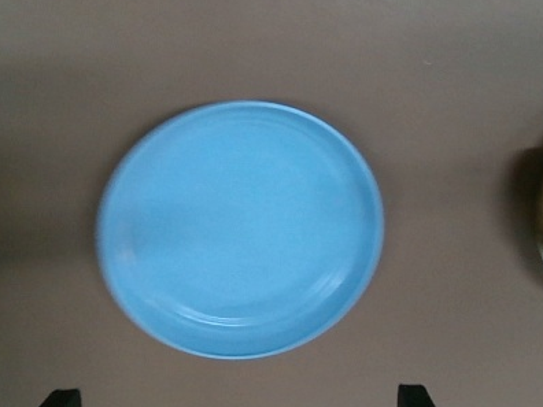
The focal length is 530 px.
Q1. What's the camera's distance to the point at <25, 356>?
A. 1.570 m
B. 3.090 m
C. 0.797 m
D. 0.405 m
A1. D

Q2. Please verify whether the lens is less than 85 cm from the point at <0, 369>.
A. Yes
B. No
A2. A

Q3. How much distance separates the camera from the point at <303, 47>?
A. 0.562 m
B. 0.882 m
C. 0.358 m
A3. C

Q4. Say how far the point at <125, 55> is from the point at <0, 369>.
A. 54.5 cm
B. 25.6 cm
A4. B

